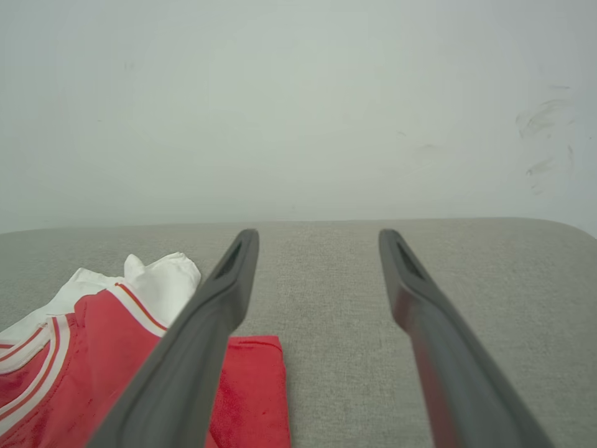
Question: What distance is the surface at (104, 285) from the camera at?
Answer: I'd say 0.378 m.

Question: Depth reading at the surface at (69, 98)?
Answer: About 0.608 m.

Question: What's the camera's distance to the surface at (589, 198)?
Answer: Somewhere near 0.555 m.

